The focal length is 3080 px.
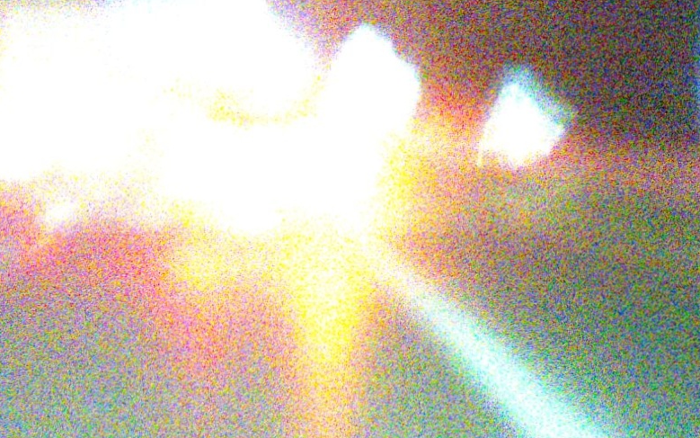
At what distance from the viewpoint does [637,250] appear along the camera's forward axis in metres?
37.9

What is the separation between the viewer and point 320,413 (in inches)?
584

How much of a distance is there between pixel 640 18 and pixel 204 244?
9.39m

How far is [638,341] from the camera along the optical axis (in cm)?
3797

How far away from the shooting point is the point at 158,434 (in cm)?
1399

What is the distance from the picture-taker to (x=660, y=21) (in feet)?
124

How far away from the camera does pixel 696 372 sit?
3783 cm

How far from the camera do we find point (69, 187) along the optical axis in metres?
56.3

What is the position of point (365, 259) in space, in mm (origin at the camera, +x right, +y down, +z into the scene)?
(149, 398, 30544)

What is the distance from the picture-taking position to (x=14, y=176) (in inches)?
2213

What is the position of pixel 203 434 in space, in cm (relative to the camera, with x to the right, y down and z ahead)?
(-67, 99, 1418)

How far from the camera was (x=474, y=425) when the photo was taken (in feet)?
48.4

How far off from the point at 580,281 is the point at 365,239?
7833 millimetres

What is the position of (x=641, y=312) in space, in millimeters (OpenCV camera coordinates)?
(3555, 1132, 37864)
